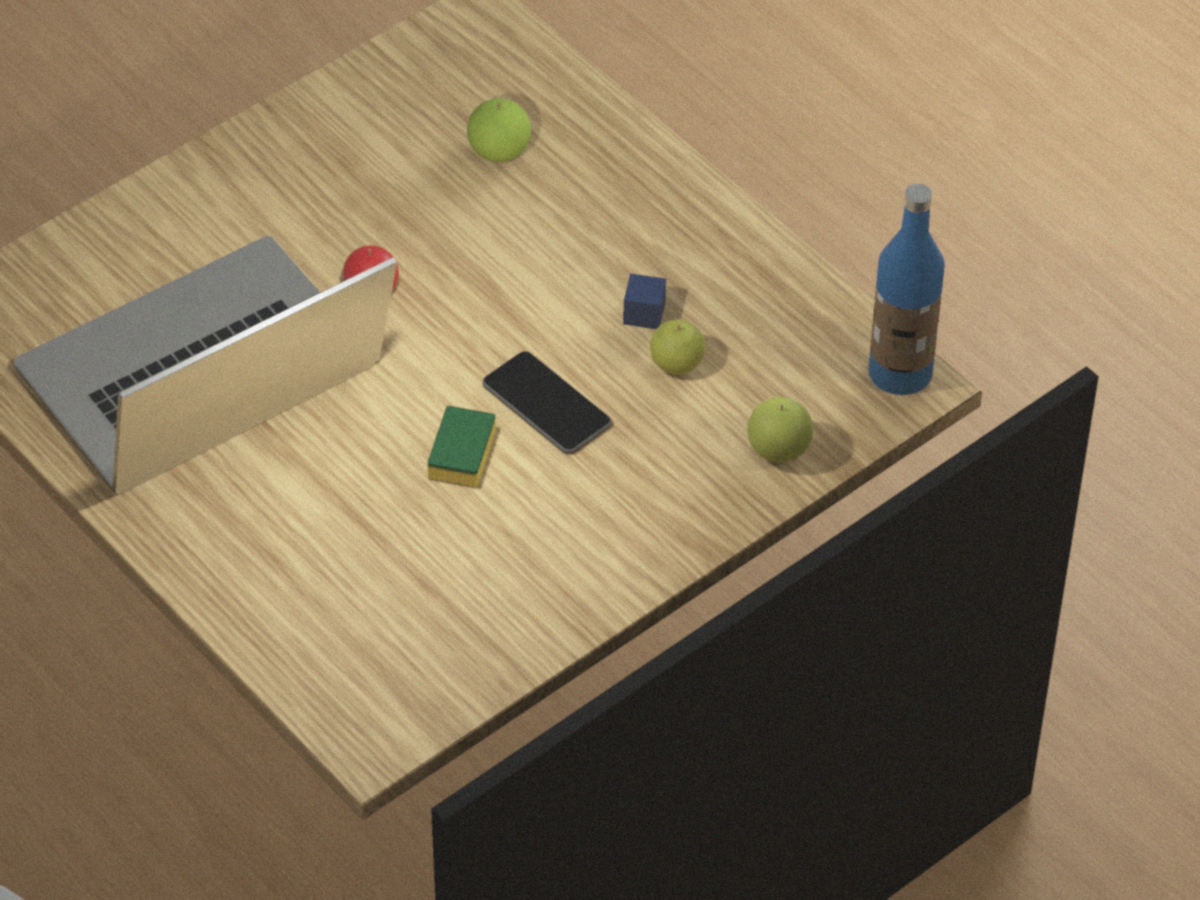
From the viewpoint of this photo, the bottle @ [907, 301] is 14 feet away.
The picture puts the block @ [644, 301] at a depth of 15 feet.
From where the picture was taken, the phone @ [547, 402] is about 15 feet away.
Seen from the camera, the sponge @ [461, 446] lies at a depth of 15 feet.
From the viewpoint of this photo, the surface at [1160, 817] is 16 feet away.
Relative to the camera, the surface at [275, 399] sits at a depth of 15 feet.
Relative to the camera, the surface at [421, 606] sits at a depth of 14 feet.
